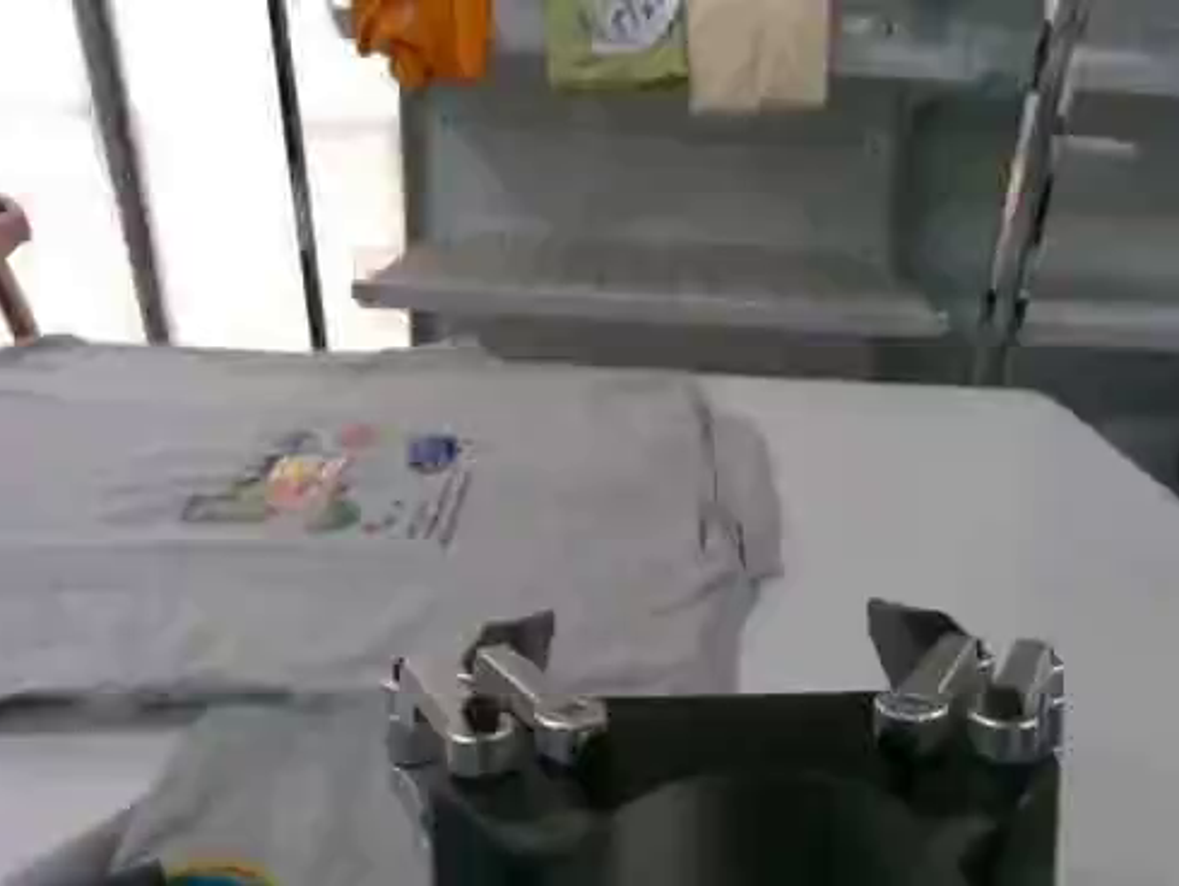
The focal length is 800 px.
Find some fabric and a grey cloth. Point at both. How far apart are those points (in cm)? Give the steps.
Fabric: at (761, 42), depth ≈ 106.9 cm
Grey cloth: at (107, 591), depth ≈ 36.3 cm
Difference across the image ≈ 71.7 cm
Depth difference = 106.9 − 36.3 = 70.6 cm
Straight-line distance = √(difference across the image² + depth difference²) = √(71.7² + 70.6²) = 100.6 cm
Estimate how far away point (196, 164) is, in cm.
169.8
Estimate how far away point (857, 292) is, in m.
1.305
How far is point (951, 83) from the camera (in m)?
1.116
